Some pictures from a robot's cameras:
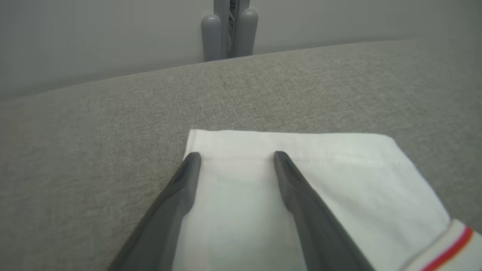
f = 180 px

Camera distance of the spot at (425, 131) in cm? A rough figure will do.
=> 11
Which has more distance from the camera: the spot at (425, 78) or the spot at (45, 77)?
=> spot at (45, 77)
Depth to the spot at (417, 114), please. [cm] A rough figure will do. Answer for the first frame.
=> 12
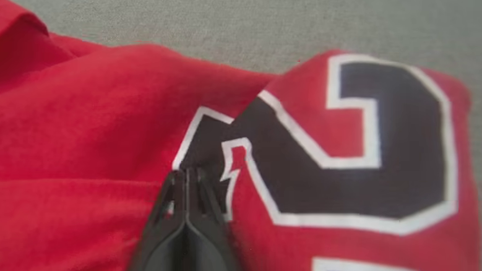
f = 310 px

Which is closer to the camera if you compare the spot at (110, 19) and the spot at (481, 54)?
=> spot at (481, 54)
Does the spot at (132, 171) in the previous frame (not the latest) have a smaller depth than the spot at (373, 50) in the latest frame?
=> yep
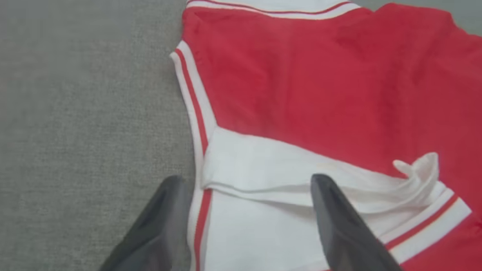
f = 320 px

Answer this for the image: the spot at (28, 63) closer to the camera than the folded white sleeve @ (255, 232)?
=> nope
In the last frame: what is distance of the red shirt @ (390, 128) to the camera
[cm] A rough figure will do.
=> 21
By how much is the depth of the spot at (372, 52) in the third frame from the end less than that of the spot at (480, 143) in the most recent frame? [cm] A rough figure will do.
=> 6
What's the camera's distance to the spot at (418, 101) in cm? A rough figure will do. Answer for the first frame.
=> 12
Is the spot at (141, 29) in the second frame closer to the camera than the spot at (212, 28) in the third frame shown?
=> yep
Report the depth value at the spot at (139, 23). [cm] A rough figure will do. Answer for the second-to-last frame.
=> 17
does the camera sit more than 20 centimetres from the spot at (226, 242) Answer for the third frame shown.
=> nope
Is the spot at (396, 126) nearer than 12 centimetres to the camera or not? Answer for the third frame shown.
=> nope
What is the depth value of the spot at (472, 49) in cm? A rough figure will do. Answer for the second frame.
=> 13
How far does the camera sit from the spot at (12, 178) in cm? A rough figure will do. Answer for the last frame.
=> 15
